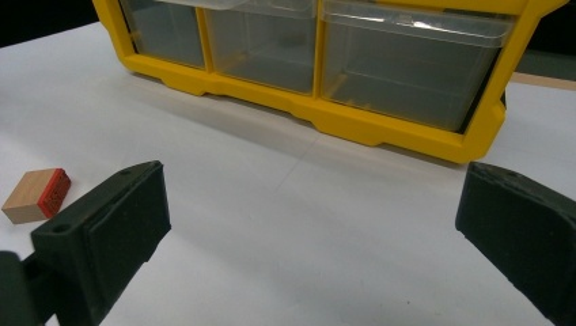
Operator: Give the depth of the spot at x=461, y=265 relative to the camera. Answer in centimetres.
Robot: 16.5 centimetres.
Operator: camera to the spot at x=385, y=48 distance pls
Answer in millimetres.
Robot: 209 millimetres.
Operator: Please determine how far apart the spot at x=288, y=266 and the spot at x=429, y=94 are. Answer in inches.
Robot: 6.1 inches.
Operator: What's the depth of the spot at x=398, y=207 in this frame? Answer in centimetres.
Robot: 19.8 centimetres.
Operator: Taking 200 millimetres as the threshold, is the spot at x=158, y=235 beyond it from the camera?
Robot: No.
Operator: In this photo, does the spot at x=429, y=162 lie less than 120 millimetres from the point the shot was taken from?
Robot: No.
